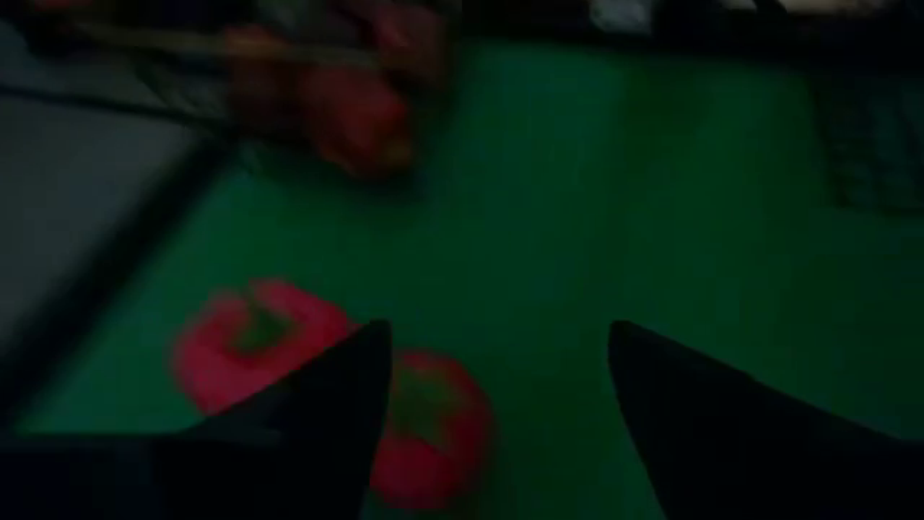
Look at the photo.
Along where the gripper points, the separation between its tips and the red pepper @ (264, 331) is 2.8 inches.
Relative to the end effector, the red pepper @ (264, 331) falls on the left.
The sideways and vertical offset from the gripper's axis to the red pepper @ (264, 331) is 3.6 inches left and 1.3 inches down.
